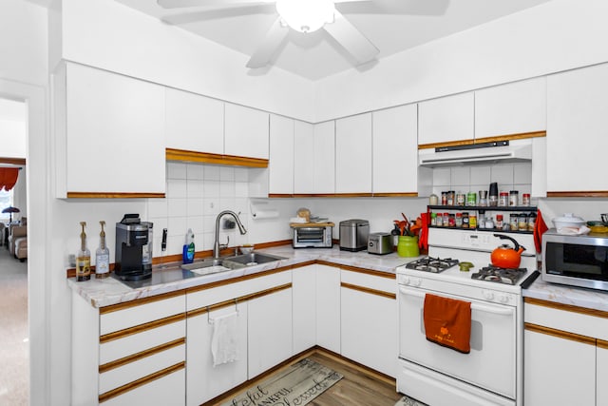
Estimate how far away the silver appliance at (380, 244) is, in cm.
276.9
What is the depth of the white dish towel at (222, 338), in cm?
210.2
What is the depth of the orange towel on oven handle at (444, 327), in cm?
195.9
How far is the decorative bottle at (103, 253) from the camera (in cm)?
202.1
